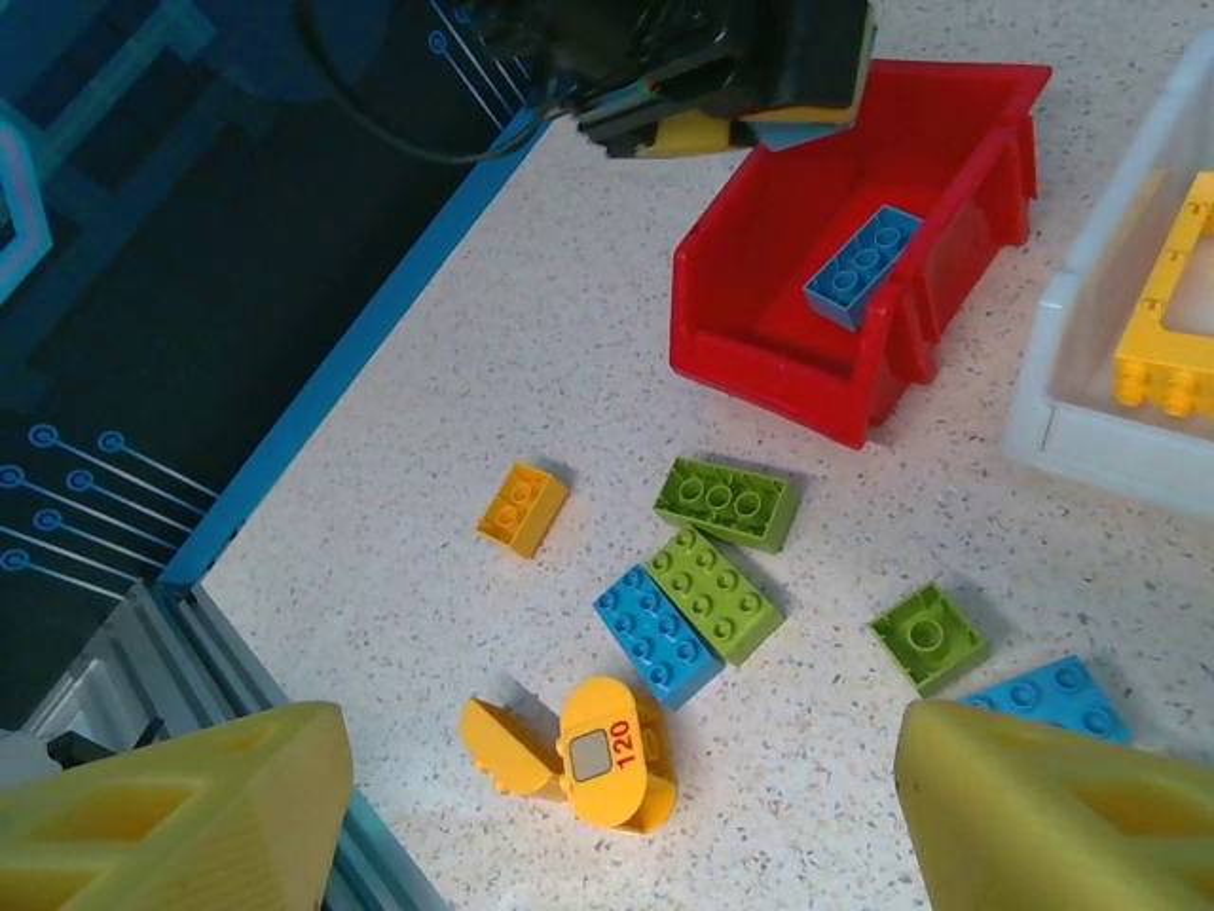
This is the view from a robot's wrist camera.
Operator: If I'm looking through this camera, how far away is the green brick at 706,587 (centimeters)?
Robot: about 34.5 cm
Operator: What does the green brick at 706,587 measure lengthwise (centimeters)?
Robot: about 6.4 cm
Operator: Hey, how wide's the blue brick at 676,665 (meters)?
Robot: about 0.031 m
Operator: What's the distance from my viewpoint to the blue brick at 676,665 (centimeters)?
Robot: about 33.4 cm
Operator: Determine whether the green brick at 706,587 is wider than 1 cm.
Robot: yes
